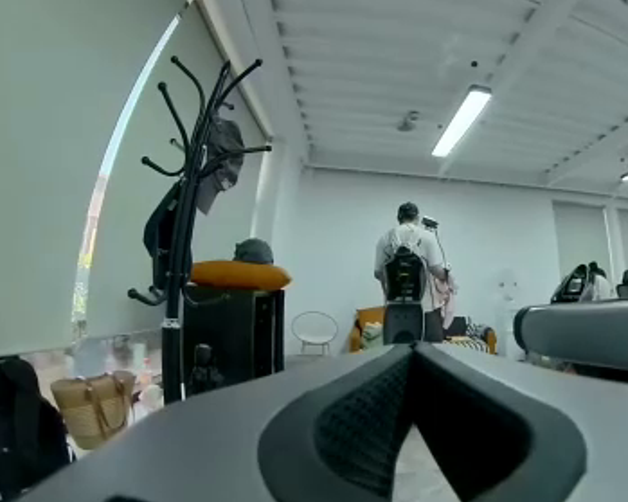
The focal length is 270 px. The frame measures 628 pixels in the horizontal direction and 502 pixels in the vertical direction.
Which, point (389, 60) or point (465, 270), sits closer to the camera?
point (389, 60)

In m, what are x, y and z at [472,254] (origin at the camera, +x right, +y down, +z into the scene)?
(2.157, 0.094, 3.318)

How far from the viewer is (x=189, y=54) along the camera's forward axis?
4.564 feet

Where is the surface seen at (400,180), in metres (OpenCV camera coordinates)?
(1.194, -1.005, 3.639)

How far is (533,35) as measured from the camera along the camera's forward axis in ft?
3.419

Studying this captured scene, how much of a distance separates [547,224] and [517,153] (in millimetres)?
1419

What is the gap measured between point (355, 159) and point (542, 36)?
2.791 m

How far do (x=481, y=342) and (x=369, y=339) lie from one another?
1.311m

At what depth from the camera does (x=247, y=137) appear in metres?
2.421

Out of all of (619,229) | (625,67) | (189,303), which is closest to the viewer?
(189,303)

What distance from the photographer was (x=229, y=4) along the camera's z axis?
1.326 meters

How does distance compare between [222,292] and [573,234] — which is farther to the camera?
[573,234]

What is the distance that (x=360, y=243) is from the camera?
359.0 cm

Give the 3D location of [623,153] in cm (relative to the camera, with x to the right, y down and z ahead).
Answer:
(411.2, -127.8, 194.2)

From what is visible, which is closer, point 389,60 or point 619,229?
point 389,60

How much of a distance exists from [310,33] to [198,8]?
0.843 meters

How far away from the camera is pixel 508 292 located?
3122 mm

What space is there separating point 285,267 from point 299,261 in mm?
361

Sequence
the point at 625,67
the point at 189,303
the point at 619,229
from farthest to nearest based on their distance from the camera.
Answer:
the point at 619,229 → the point at 625,67 → the point at 189,303

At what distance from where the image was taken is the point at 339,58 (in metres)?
1.942

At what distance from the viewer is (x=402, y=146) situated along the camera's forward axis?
3216mm

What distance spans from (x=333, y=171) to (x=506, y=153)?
2465mm

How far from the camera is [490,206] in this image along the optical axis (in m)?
3.366
